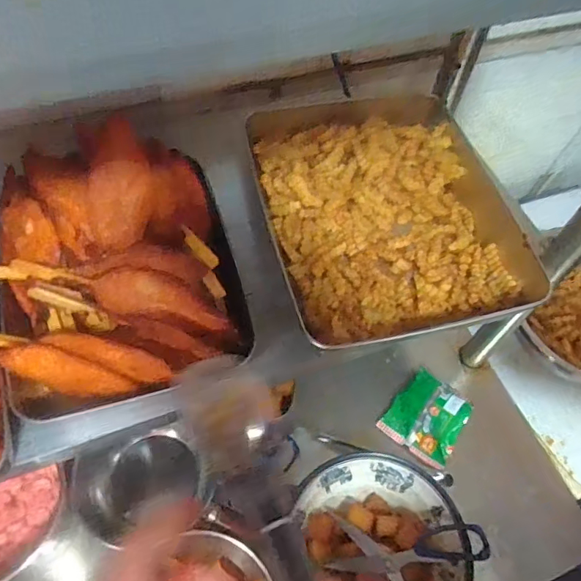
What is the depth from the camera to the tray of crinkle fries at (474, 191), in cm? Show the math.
Edges: (281, 275), (530, 229)
Actual size across the view ≈ 27.3 cm
Size in the image = √((530 - 281)² + (275 - 229)²) = 253 px
Focal length ≈ 490 px
Distance = focal length × actual size / size in the image = 490 × 27.3 / 253 = 52.9 cm
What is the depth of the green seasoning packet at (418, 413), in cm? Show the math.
Edges: (394, 396), (457, 442)
Actual size across the view ≈ 10.7 cm
Size in the image = √((457 - 394)² + (442 - 396)²) = 78 px
Distance = focal length × actual size / size in the image = 490 × 10.7 / 78 = 67.2 cm
